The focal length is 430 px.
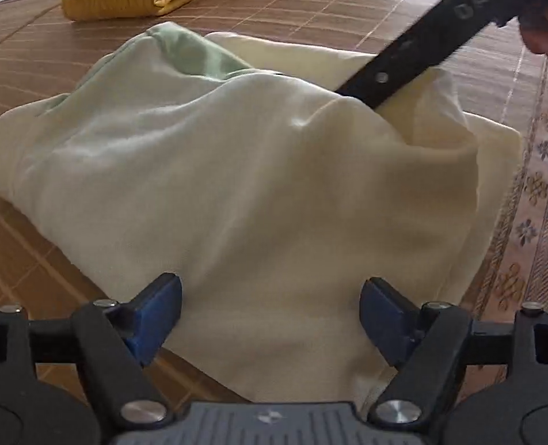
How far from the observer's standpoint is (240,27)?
36.1cm

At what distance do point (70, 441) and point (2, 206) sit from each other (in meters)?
0.259

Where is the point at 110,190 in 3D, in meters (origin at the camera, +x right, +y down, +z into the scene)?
(-0.069, -0.013, 0.172)

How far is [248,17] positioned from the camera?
374mm

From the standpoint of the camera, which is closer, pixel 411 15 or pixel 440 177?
pixel 440 177

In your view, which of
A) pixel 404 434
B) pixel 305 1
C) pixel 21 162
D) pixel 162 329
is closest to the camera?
pixel 404 434

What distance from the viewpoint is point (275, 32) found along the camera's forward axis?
338mm

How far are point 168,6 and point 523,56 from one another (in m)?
0.364

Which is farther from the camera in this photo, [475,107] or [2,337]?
[475,107]

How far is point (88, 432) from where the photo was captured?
0.055m

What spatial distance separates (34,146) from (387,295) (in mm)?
185

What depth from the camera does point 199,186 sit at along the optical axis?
0.163 metres

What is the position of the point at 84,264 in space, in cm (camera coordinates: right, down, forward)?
(-8.2, 1.9, 17.2)

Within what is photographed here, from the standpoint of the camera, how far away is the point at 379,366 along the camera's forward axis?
13.4cm

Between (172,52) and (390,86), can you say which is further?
(172,52)

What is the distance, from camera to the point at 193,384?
0.486ft

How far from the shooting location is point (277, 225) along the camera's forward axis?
6.09 inches

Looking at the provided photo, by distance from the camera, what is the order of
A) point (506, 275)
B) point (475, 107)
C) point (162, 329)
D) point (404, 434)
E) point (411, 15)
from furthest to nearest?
point (411, 15), point (475, 107), point (506, 275), point (162, 329), point (404, 434)

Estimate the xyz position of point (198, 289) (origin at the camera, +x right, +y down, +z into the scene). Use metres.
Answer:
(-0.027, 0.024, 0.152)

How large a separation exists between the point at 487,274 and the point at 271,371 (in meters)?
0.094

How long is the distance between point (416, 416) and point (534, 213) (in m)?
0.151

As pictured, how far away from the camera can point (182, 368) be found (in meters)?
0.154

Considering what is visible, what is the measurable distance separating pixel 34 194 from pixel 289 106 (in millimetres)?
132
